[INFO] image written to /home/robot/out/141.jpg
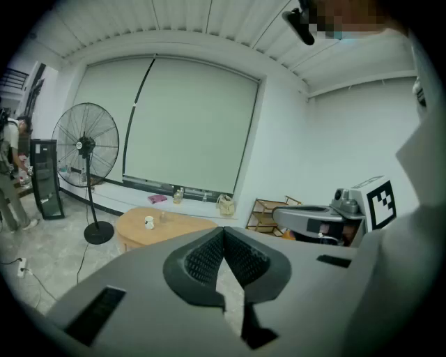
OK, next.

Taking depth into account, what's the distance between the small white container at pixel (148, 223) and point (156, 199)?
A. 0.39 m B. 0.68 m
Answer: B. 0.68 m
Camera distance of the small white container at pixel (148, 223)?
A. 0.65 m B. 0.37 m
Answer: A. 0.65 m
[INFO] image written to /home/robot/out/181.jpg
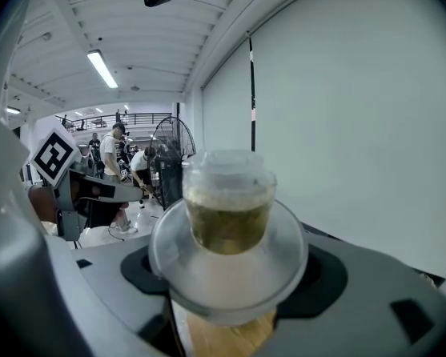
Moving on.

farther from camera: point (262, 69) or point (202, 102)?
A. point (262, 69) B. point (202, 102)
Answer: B. point (202, 102)
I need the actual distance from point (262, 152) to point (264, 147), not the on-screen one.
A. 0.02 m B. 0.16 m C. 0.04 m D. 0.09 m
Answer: C. 0.04 m
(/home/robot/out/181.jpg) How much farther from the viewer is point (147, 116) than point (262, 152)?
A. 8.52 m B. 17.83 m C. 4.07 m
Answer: C. 4.07 m
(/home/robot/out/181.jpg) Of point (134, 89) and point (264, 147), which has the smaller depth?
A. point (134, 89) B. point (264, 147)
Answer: B. point (264, 147)
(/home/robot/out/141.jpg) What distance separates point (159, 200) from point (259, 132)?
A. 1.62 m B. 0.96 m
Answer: A. 1.62 m
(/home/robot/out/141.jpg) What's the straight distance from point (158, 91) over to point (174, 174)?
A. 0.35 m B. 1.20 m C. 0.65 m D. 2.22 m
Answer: B. 1.20 m
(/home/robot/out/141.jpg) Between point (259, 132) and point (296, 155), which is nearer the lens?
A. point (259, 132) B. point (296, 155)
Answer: A. point (259, 132)
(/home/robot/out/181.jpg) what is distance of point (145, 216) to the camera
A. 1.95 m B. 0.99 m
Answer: A. 1.95 m
